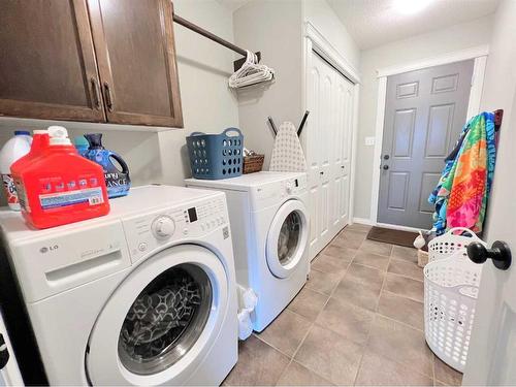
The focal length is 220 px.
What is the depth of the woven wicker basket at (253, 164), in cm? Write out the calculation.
Endpoints: (242, 164), (263, 164)
Physical size ≈ 16.2 cm
Apparent size = 263 - 242 = 21 px
Distance = focal length * physical size / apparent size = 220 * 16.2 / 21 = 169.7 cm
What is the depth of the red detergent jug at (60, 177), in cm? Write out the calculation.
Endpoints: (49, 127), (75, 222)
Physical size ≈ 26.3 cm
Apparent size = sqrt((75 - 49)^2 + (222 - 127)^2) = 98 px
Distance = focal length * physical size / apparent size = 220 * 26.3 / 98 = 59.0 cm
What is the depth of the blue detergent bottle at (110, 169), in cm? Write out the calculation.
Endpoints: (88, 133), (126, 195)
Physical size ≈ 31.7 cm
Apparent size = sqrt((126 - 88)^2 + (195 - 133)^2) = 73 px
Distance = focal length * physical size / apparent size = 220 * 31.7 / 73 = 95.5 cm
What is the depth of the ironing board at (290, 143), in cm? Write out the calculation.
Endpoints: (287, 121), (287, 171)
Physical size ≈ 39.0 cm
Apparent size = 171 - 121 = 50 px
Distance = focal length * physical size / apparent size = 220 * 39.0 / 50 = 171.6 cm
